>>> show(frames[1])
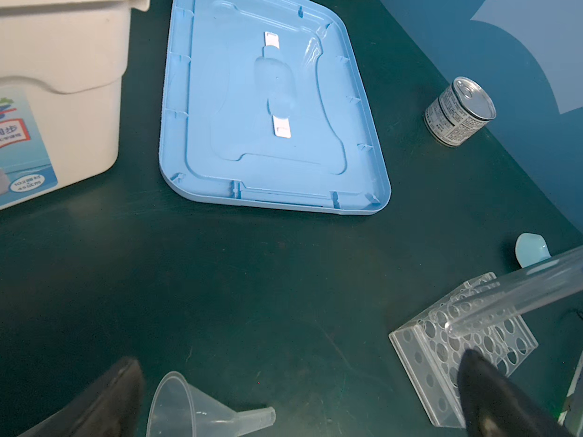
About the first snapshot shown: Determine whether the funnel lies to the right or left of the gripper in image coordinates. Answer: left
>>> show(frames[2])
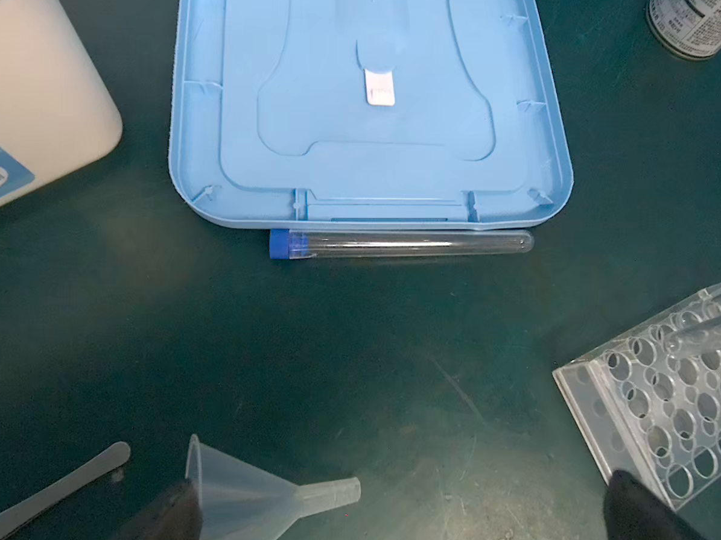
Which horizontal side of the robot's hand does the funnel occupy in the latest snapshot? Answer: left
